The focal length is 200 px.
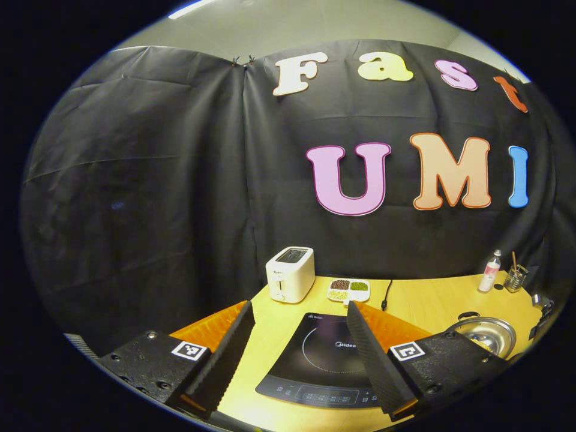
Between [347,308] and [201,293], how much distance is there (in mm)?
518

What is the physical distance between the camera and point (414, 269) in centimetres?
59.8

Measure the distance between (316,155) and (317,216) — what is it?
0.26 metres

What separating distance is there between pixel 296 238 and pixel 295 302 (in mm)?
293

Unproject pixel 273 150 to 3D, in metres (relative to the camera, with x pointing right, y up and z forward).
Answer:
(-0.060, 0.302, 0.732)

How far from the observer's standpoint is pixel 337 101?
57.5 cm

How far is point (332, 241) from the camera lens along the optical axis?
71.1 centimetres

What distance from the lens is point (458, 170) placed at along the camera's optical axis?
43.9cm

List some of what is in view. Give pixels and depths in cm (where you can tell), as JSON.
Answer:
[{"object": "pot", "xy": [484, 332]}, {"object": "cooktop", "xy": [316, 363], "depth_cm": 27.4}]

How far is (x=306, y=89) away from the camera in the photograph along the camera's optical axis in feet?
1.98

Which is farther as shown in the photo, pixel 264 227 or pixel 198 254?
pixel 264 227

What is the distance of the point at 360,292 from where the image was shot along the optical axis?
0.58 m

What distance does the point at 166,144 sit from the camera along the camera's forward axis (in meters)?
0.49

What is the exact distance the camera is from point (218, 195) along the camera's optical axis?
0.70 meters

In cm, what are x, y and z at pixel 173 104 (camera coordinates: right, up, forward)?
(-42.2, 45.4, 48.3)

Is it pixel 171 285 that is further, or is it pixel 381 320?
pixel 171 285

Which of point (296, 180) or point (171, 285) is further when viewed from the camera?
point (296, 180)

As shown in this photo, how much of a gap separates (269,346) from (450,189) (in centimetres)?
77.9
